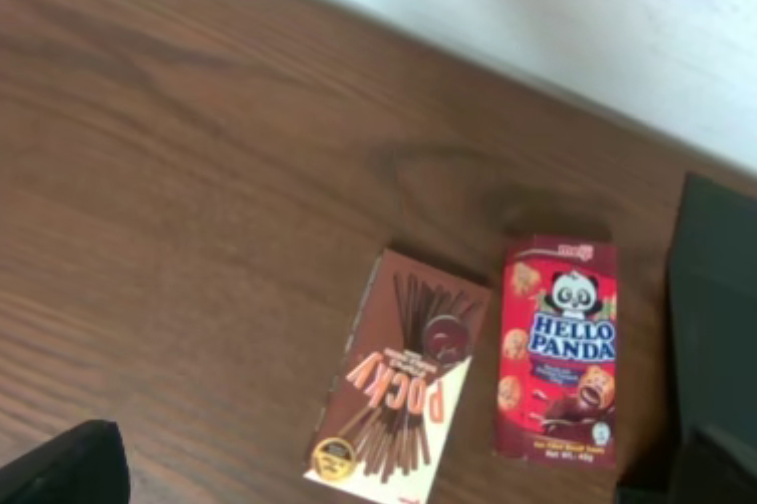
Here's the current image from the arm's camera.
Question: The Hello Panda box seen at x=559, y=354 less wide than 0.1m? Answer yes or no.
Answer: yes

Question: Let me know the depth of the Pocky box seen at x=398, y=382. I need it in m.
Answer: approximately 0.406m

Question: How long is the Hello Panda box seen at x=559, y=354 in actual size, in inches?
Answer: approximately 5.5in

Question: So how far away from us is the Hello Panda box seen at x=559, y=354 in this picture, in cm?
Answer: approximately 41.2cm

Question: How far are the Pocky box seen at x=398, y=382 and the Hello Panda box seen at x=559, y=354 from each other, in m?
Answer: approximately 0.103m

